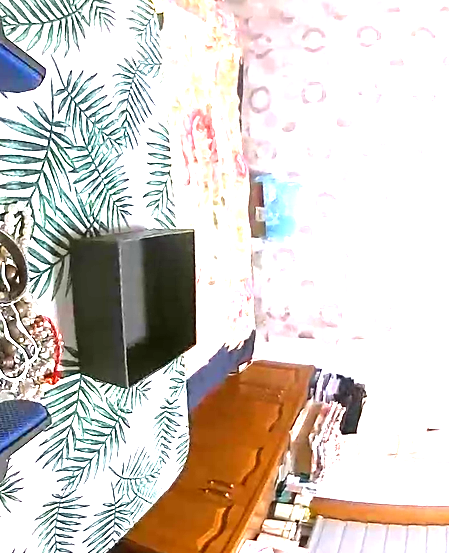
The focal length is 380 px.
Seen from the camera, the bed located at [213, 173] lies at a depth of 1.28m.
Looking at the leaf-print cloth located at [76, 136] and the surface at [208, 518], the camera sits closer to the leaf-print cloth located at [76, 136].
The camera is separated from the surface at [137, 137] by 0.39m.
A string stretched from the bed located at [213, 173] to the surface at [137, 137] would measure 0.92m.
